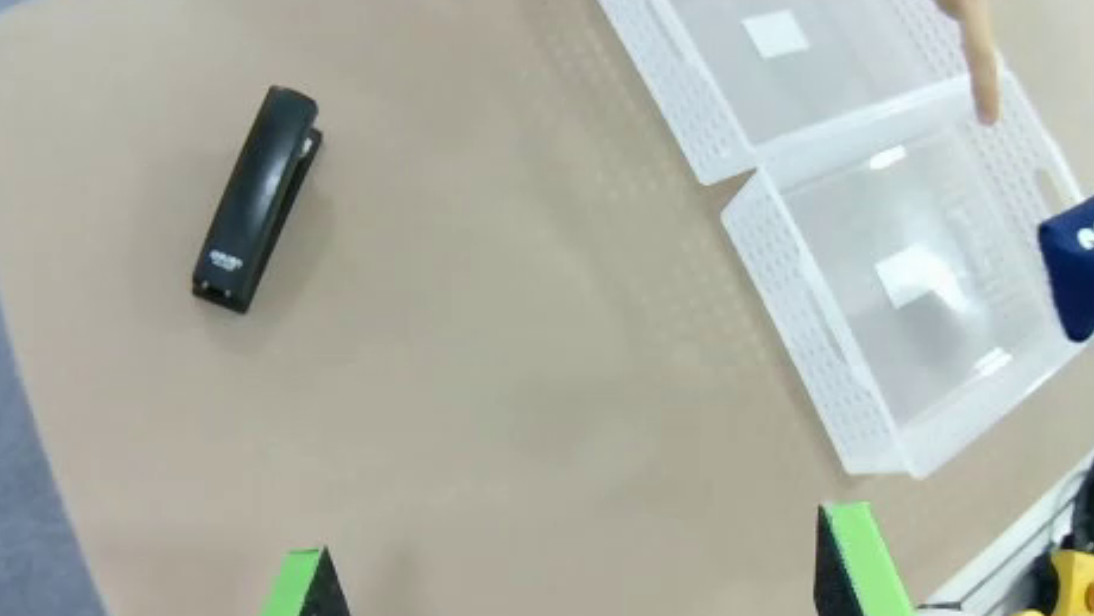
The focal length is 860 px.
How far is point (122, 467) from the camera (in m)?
0.420
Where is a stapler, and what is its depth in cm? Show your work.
Pixel: (258, 196)
Edge pixels: (212, 301), (304, 94)
Size in pixels = √((304 − 212)² + (301 − 94)²) = 227 px
True size ≈ 12.0 cm
Distance from the camera = focal length × true size / size in pixels = 860 × 12.0 / 227 = 45.5 cm
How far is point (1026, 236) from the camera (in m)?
0.621
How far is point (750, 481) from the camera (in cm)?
51.3
